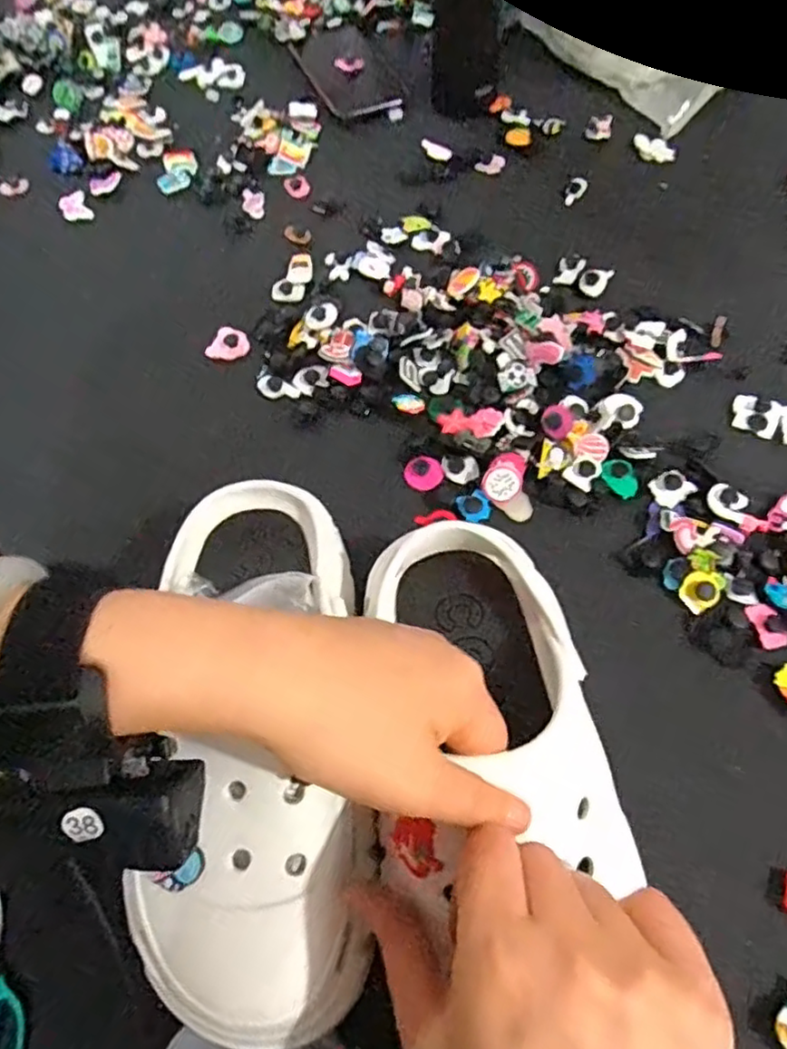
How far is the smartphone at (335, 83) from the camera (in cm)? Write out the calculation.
Opposite edges: (321, 30), (376, 115)
Real size across the view ≈ 10.5 cm
Apparent size = sqrt((376 - 321)^2 + (115 - 30)^2) = 101 px
Focal length ≈ 640 px
Depth = focal length * real size / apparent size = 640 * 10.5 / 101 = 66.5 cm
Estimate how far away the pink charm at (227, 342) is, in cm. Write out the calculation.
Opposite edges: (205, 349), (250, 349)
Real size across the view ≈ 3.4 cm
Apparent size = 250 - 205 = 45 px
Depth = focal length * real size / apparent size = 640 * 3.4 / 45 = 48.4 cm
